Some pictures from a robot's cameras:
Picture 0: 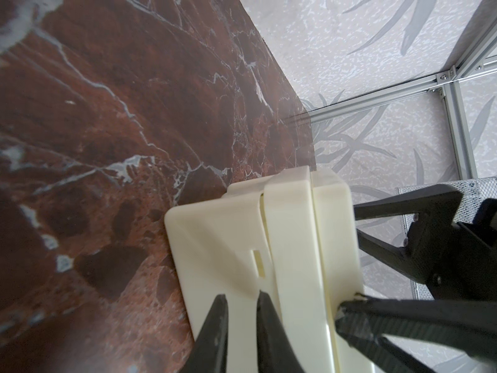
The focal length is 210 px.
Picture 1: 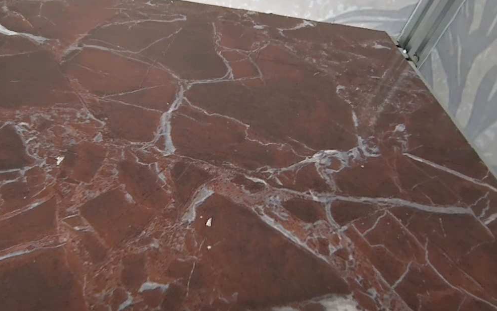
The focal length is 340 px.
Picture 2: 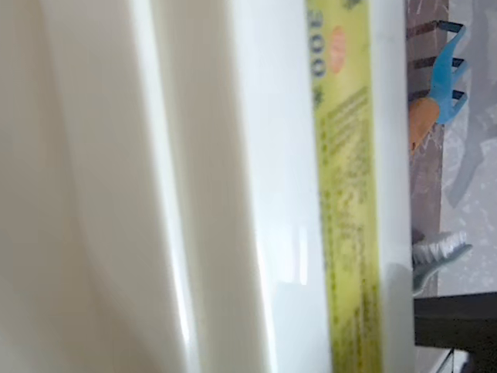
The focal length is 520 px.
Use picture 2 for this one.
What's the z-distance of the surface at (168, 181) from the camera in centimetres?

9.1

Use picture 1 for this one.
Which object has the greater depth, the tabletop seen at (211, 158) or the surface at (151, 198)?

tabletop seen at (211, 158)

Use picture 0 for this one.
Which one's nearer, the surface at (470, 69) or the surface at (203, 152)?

surface at (203, 152)

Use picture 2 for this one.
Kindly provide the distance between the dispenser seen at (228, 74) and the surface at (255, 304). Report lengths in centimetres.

3.8

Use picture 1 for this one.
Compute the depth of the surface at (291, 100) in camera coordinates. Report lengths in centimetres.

31.2

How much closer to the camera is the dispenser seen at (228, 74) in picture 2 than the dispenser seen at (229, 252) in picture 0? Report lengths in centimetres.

2.4

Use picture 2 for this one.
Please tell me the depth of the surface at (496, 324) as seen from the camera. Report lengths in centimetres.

19.6

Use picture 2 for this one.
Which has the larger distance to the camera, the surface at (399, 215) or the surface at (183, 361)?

surface at (399, 215)

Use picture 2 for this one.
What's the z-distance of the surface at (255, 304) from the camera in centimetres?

9.8

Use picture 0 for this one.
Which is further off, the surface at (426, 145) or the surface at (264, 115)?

surface at (426, 145)

